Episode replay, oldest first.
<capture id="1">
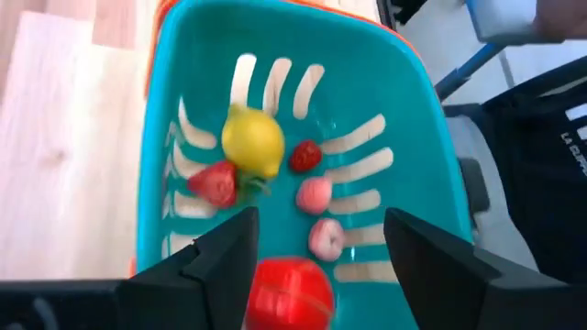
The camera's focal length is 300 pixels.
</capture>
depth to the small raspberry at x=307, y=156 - 0.241 m
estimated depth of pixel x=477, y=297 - 0.060 m
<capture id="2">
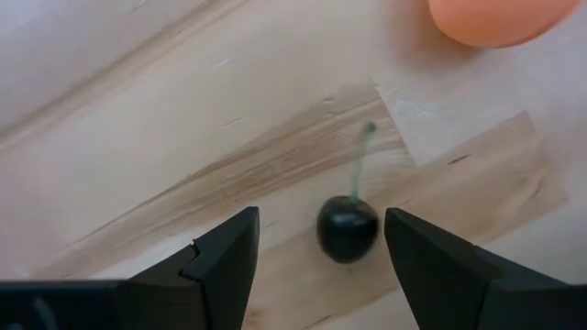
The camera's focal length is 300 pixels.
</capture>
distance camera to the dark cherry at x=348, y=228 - 0.135 m
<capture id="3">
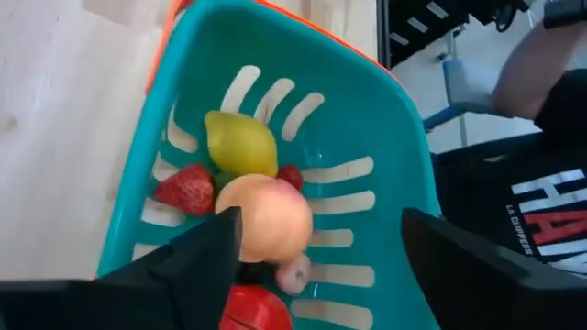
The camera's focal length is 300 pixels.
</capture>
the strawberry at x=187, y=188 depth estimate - 0.182 m
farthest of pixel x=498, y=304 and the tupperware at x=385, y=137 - the tupperware at x=385, y=137
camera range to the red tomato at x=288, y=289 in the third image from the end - 0.169 m
